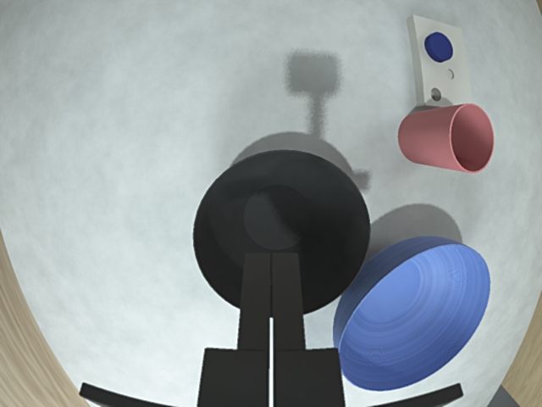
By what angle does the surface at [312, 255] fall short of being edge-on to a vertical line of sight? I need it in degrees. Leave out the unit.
41
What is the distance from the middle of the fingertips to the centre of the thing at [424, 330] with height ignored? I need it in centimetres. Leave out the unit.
21.2
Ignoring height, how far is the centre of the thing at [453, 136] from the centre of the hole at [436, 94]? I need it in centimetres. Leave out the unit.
5.7
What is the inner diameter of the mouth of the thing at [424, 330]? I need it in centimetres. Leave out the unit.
19.8
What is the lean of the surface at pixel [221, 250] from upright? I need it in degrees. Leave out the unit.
29
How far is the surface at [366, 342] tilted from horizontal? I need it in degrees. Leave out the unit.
45
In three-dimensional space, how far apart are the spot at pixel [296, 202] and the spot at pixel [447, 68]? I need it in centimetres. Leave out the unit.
25.7
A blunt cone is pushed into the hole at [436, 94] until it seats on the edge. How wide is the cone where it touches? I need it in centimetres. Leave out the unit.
1.7
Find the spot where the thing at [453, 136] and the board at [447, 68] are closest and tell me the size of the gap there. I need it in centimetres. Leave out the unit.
0.7
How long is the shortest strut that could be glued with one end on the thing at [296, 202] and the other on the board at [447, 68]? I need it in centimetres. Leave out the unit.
14.9
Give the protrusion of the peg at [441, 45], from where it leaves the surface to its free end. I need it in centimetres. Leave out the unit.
1.2
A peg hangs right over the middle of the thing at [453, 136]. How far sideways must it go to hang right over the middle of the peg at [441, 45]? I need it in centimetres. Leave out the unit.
11.8
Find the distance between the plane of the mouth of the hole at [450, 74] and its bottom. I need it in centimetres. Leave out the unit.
0.4
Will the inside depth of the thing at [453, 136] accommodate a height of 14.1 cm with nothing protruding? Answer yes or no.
no
